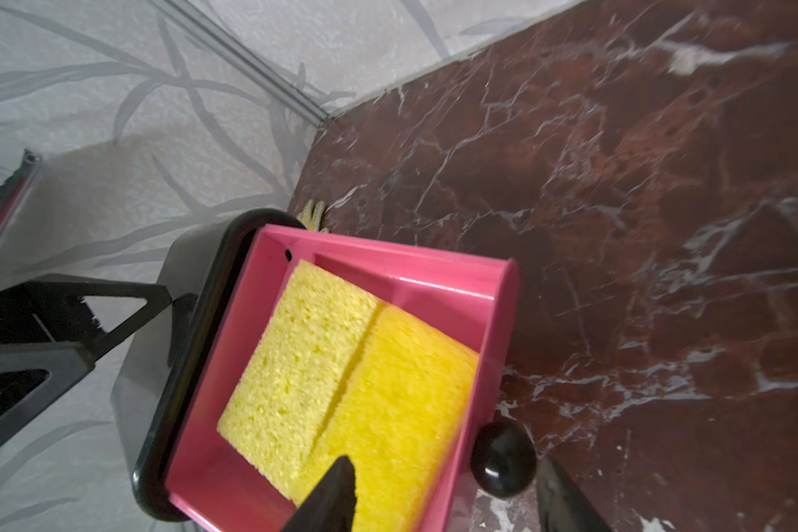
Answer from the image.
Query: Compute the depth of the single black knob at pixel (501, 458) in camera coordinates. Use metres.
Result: From the viewpoint of this photo, the single black knob at pixel (501, 458) is 0.140 m away.
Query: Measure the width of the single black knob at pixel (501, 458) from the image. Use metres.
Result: Width-wise, the single black knob at pixel (501, 458) comes in at 0.029 m.
